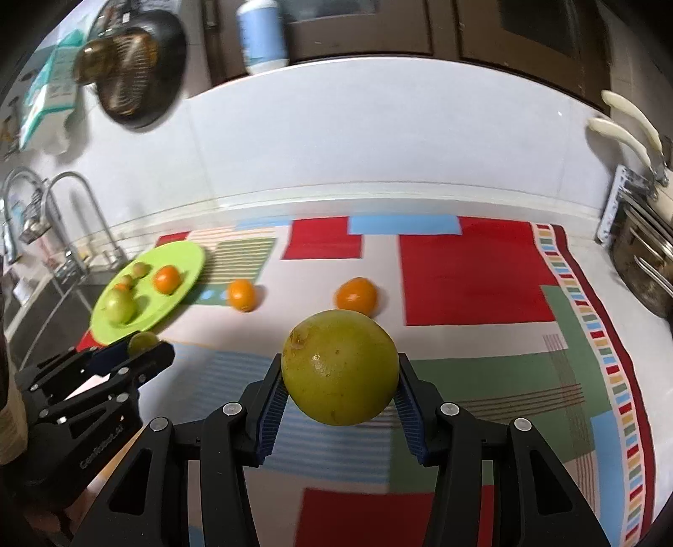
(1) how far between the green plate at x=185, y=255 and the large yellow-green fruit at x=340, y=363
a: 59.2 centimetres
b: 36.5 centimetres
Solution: b: 36.5 centimetres
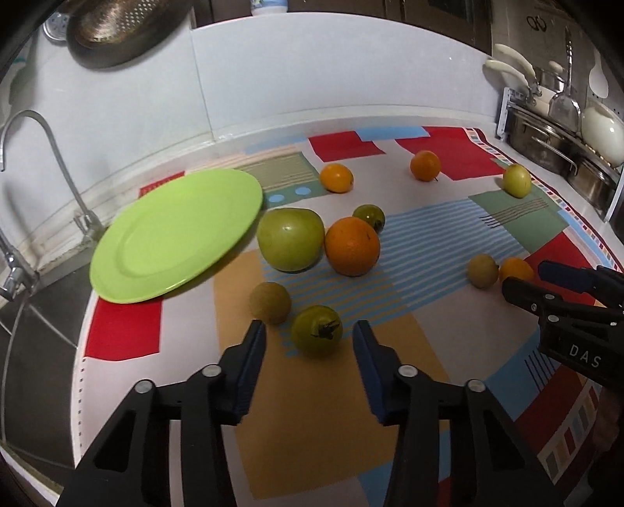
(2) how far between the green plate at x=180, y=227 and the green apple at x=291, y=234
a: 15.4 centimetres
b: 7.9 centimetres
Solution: a: 15.4 centimetres
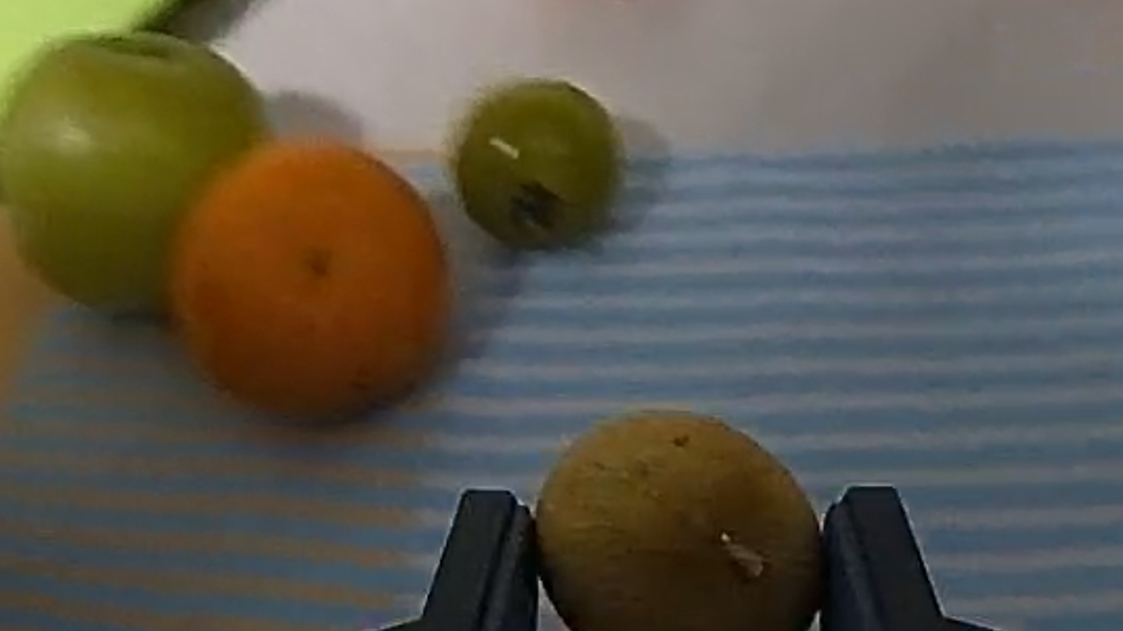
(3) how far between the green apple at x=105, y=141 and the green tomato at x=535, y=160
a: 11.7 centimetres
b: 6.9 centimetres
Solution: b: 6.9 centimetres
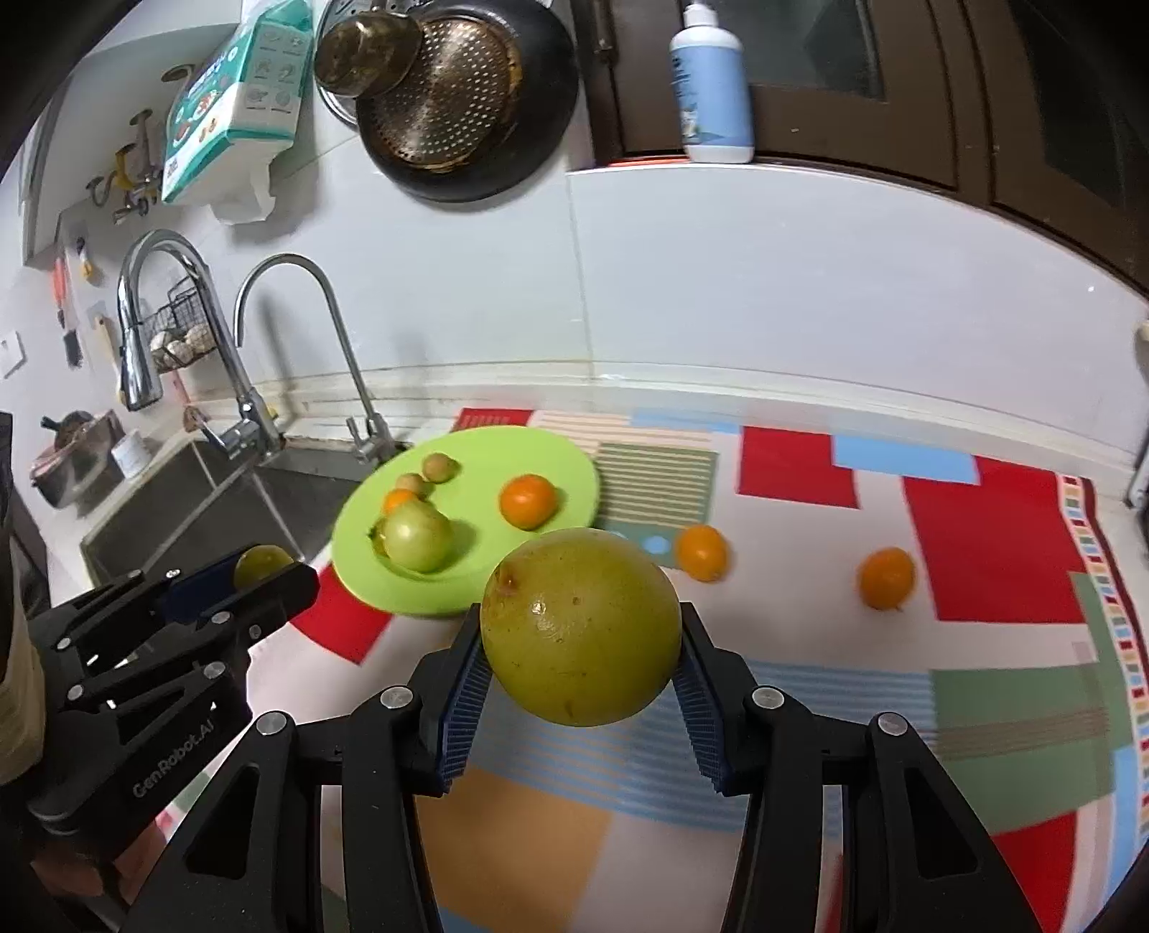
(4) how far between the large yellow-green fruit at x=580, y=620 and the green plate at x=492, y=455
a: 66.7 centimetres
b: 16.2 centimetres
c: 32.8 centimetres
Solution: c: 32.8 centimetres
